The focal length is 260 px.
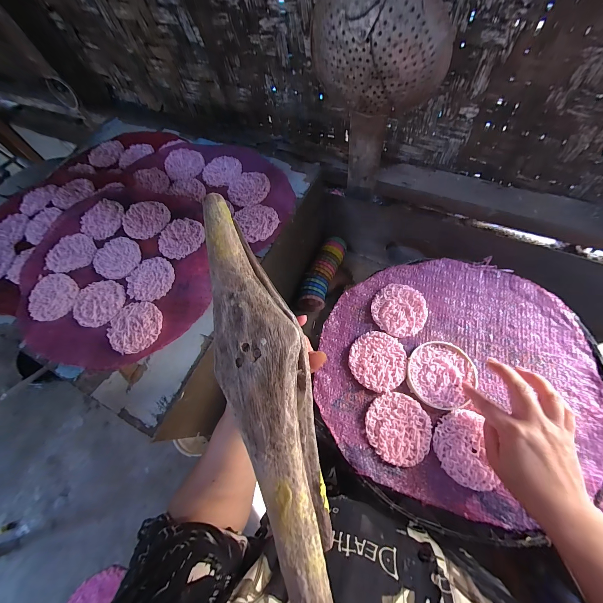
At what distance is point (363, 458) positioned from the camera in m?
0.321

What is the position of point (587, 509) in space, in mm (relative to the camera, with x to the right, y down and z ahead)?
(246, 179, 226)

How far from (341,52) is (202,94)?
546 millimetres

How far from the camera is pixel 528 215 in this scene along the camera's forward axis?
19.91 inches

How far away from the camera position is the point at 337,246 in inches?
25.62

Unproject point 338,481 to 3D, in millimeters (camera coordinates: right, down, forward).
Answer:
(56, 274, 399)

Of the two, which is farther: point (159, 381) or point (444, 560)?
point (159, 381)

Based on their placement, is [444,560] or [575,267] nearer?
[444,560]

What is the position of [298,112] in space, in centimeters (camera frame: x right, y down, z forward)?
(-0.8, -46.4, 64.4)

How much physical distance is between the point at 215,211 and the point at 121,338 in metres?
0.273

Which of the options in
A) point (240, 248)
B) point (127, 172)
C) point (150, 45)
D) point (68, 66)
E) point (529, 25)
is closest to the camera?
point (240, 248)

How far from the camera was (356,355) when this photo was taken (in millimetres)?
373

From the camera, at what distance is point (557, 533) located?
9.02 inches

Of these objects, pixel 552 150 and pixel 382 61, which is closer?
pixel 382 61

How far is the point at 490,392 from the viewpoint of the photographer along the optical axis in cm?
34.2

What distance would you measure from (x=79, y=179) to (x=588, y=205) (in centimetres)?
101.3

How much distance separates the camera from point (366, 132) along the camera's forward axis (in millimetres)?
468

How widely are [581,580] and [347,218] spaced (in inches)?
23.72

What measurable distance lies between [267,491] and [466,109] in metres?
0.673

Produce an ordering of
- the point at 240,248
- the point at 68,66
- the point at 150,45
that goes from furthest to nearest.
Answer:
the point at 68,66 → the point at 150,45 → the point at 240,248

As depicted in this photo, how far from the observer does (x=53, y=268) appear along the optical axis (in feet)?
1.458

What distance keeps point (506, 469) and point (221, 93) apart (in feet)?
2.993

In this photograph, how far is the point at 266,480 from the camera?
166 millimetres
